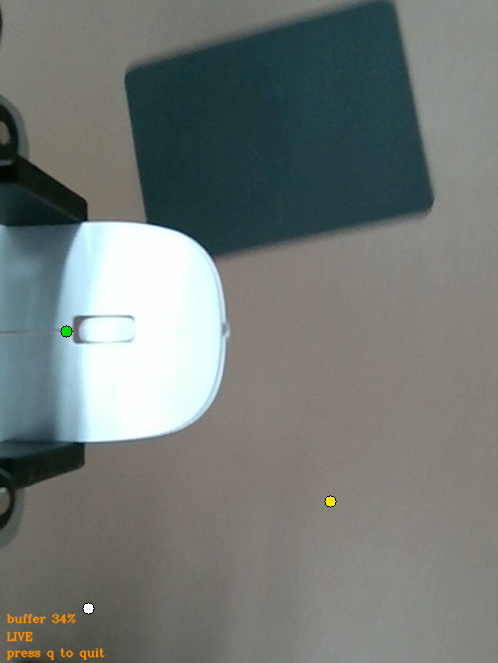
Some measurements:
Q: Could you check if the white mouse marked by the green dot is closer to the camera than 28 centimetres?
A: yes
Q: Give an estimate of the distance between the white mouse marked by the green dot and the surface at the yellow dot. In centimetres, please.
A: ~30.7 centimetres
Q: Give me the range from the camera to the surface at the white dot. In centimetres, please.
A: ~43.5 centimetres
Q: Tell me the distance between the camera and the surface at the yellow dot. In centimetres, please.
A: ~40.8 centimetres
